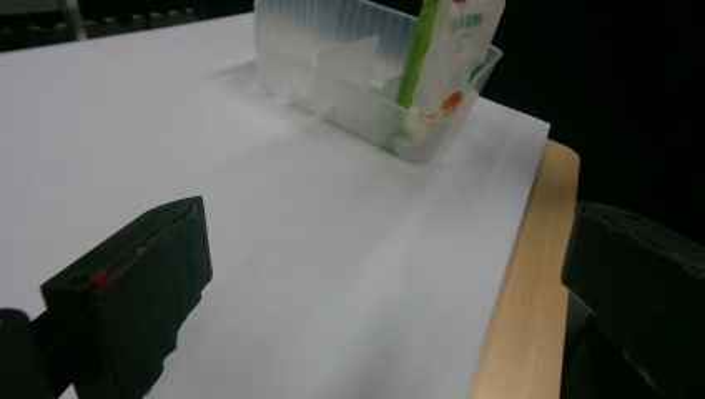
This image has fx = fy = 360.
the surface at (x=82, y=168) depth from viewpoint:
10.1 inches
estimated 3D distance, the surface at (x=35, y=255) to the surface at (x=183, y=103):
7.7 inches
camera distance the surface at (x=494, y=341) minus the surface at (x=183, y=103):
-4.5 inches
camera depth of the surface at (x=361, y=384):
7.2 inches
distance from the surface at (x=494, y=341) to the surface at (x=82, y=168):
12.2 inches
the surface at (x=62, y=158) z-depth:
10.3 inches
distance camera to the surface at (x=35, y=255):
7.9 inches
